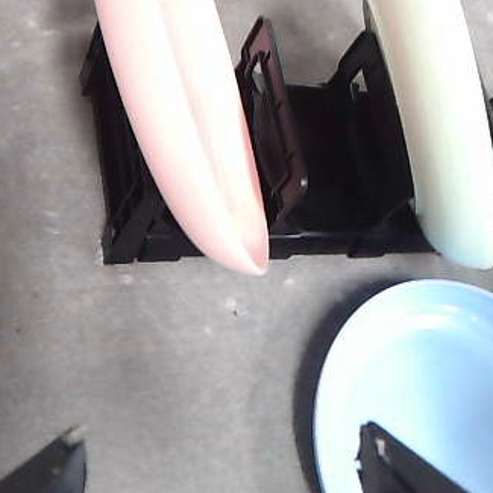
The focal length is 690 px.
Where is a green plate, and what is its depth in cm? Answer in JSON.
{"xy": [434, 85], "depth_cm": 29.3}
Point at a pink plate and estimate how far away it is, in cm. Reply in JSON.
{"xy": [173, 85], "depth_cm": 24.1}
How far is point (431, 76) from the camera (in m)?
0.292
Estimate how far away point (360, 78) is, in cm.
43.3
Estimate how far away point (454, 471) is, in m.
0.401
